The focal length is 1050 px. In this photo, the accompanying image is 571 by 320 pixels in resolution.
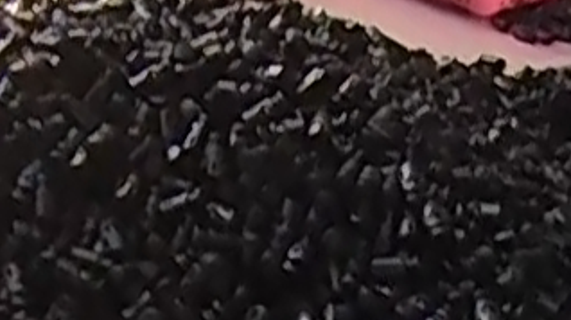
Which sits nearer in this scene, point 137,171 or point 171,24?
point 137,171

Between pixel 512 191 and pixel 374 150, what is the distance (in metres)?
0.084

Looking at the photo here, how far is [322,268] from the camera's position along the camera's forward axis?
55.8 cm

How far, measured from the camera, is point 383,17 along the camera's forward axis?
1.156 m

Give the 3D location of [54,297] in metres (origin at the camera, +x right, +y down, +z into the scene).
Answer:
(-0.121, 0.072, 0.570)

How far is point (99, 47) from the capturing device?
663mm

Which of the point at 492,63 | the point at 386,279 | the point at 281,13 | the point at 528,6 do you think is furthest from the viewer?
the point at 528,6

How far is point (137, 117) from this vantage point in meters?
0.626

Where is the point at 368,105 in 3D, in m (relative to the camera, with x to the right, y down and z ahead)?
(0.051, -0.034, 0.644)

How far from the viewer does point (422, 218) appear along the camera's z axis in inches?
22.06

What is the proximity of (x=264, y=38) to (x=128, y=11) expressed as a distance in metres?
0.096

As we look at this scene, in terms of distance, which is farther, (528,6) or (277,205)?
(528,6)

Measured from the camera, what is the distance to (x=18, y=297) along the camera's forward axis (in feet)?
1.886

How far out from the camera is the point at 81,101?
0.635 meters

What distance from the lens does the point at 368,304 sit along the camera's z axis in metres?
0.534

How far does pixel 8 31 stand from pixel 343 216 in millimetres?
259

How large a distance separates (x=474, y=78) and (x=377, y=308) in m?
0.405

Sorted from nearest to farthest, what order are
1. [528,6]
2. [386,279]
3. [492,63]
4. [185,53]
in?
[386,279], [185,53], [492,63], [528,6]

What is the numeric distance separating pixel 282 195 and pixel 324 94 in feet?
0.280

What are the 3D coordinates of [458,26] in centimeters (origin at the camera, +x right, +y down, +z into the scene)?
(18.3, -14.2, 109.4)

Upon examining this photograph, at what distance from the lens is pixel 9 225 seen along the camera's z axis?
593 millimetres

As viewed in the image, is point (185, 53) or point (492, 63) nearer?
point (185, 53)

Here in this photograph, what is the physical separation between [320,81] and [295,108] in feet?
0.115
